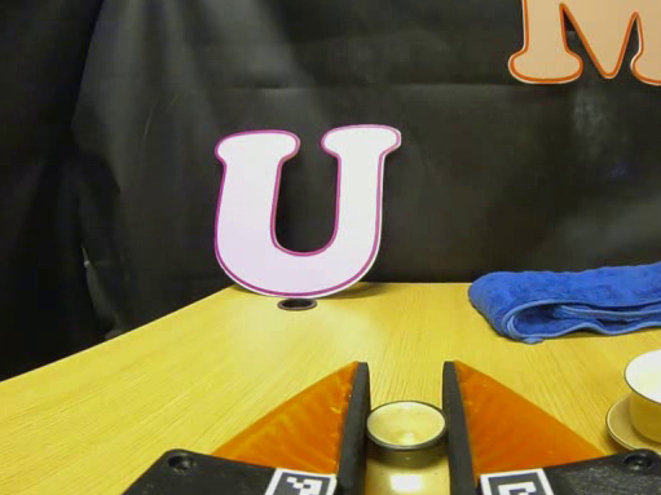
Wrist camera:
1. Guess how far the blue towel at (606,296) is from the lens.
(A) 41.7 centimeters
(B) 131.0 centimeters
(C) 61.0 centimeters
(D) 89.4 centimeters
A
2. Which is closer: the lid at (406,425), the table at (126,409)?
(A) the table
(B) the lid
B
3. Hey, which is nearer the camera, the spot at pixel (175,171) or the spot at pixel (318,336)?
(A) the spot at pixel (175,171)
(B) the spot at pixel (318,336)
B
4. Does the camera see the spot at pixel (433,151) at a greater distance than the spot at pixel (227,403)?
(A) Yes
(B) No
A
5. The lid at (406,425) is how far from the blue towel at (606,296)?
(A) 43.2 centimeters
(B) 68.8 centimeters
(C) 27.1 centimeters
A
